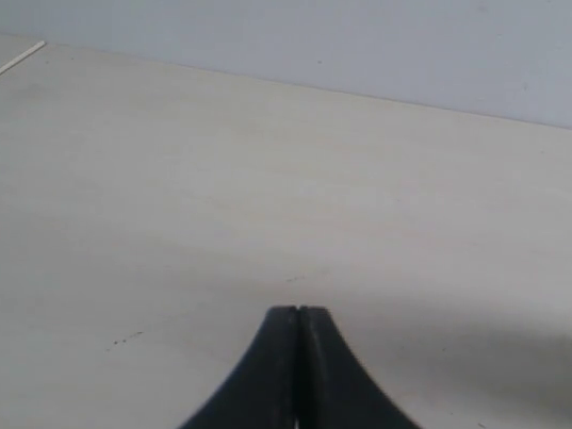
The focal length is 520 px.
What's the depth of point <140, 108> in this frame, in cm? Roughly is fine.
57
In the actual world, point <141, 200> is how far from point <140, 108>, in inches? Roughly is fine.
7
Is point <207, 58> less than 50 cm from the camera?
no
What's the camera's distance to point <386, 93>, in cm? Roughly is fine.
67
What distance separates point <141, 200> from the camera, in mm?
437
